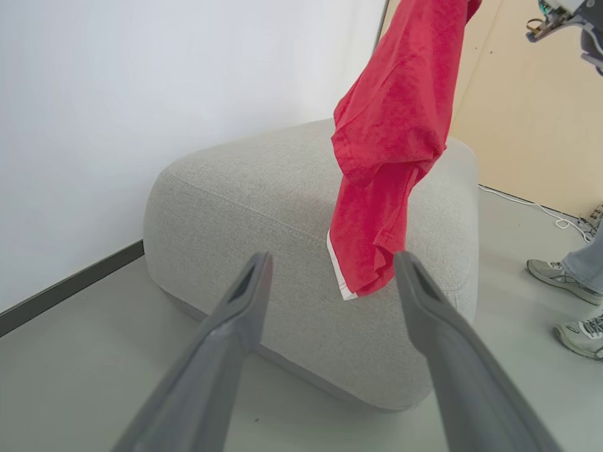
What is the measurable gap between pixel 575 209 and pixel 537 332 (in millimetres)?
1139

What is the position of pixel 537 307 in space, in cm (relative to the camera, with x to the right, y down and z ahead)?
(71.3, 25.0, 85.0)

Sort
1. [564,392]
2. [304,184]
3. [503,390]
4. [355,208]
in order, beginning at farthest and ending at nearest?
[564,392]
[304,184]
[355,208]
[503,390]

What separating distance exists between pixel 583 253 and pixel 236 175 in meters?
1.079

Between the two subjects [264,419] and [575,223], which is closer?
[264,419]

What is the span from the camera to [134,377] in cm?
55.2

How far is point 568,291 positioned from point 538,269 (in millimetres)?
124

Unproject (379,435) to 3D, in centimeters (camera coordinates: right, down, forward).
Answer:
(13.2, 36.2, 51.8)

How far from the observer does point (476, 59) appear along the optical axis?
139.8cm

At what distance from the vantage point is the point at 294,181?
1.562 ft

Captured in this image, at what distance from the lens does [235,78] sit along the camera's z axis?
0.808 m

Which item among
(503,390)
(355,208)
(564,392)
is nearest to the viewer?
(503,390)

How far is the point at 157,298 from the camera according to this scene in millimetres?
700

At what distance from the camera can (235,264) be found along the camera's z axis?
0.457 m

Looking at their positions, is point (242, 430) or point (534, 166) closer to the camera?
point (242, 430)

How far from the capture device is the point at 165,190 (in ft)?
1.634

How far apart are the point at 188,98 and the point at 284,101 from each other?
0.403m

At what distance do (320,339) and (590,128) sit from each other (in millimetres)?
1738

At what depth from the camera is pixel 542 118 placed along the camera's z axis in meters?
1.370

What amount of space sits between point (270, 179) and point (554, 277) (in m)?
1.029

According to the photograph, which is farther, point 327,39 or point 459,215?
point 327,39

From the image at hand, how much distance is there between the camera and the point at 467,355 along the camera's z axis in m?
0.066

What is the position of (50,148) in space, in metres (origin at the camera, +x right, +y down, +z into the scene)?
(-0.408, -0.127, 0.532)
